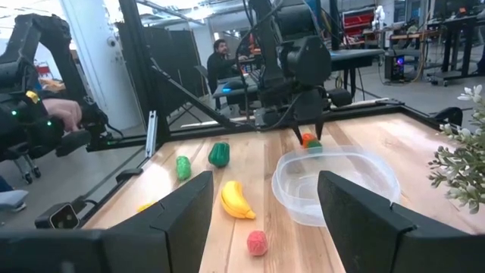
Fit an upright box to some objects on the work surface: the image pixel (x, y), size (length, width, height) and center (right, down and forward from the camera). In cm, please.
red ball: [257, 242], [2.4, 2.0, 2.7], [1.9, 13.9, 30.8] cm

